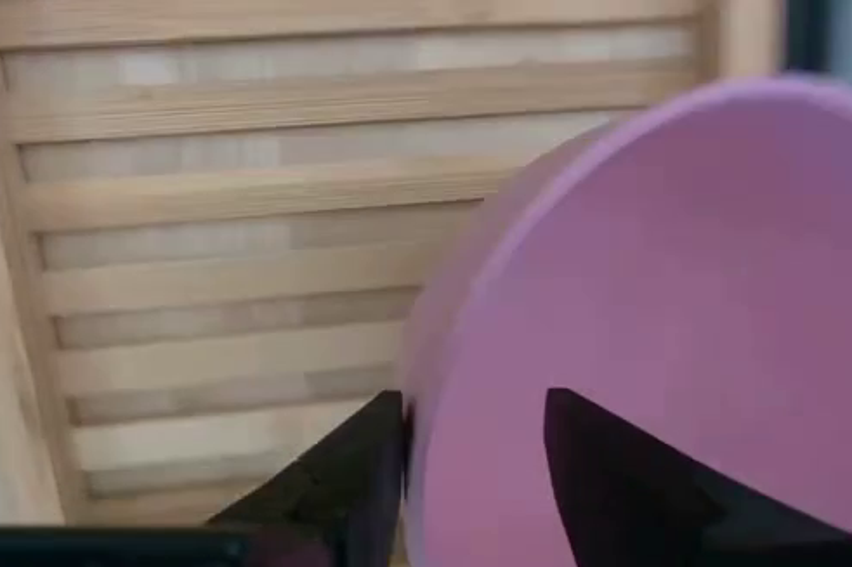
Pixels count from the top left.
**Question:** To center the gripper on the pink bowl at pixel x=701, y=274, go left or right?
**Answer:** Right

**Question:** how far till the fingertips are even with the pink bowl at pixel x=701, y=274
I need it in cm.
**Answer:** 5.3cm

